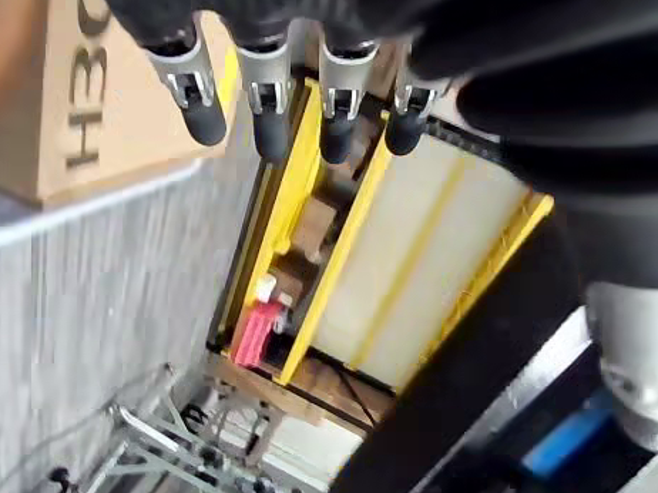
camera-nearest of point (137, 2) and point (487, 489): point (137, 2)
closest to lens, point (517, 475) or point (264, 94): point (264, 94)
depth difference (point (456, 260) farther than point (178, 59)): 2.337 metres
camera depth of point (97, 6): 0.298 metres
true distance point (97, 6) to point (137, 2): 0.252 metres
